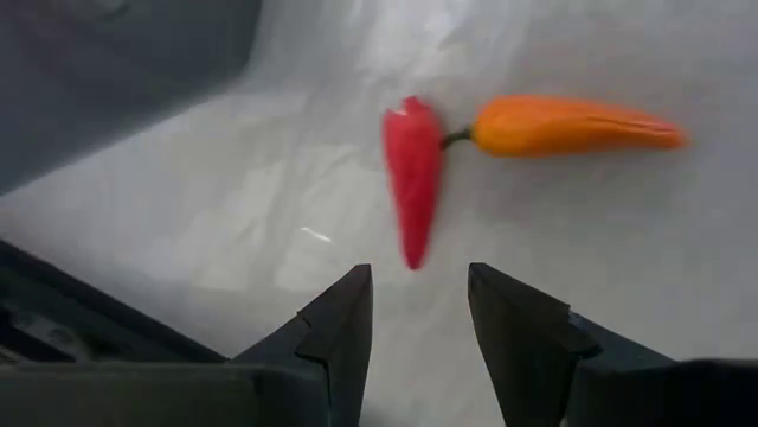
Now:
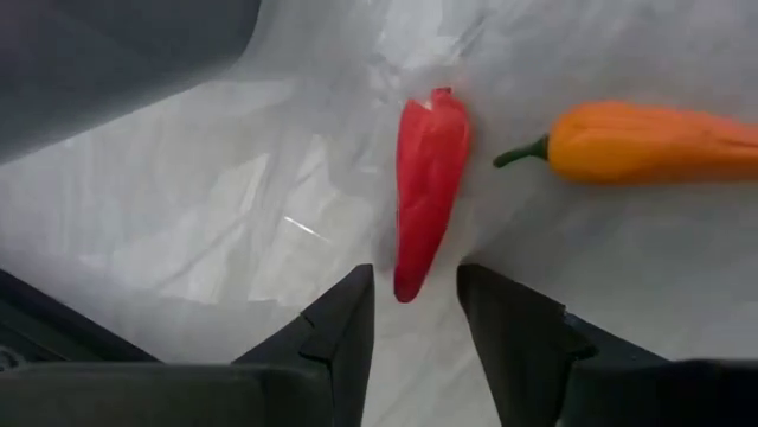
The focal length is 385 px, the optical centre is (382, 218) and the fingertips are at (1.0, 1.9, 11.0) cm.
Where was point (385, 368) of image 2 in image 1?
[391, 341]
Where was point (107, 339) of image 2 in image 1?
[142, 323]
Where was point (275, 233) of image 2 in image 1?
[293, 227]
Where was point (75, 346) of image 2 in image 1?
[120, 328]
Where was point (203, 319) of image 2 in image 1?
[230, 304]
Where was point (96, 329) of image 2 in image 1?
[133, 312]
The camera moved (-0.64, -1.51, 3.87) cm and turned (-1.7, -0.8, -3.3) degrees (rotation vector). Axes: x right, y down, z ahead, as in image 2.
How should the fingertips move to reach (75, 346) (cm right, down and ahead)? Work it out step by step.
Match in image 1: (120, 328)
Lens distortion: small
Without the rotation = (120, 328) rotated by (1.7, 0.8, 3.3) degrees = (124, 300)
Shift in x = 124 - 75 = 49 px
Pixels from centre = 124 - 382 = -258 px
Depth = (focal length * move right - pixels from centre * move ahead) / shift = (385 * (-0.64) - (-258) * 3.87) / 49 = (-246.4 - (-998.46)) / 49 = 752.06 / 49 = 15.3 cm
Right of the camera ≈ -12.4 cm
Down from the camera ≈ 5.2 cm
Offset = (right, down, depth) - fingertips = (-12.4, 5.2, 15.3) - (1.0, 1.9, 11.0) = (-13.4, 3.3, 4.3) cm
Would the fingertips close on that exact spot? no
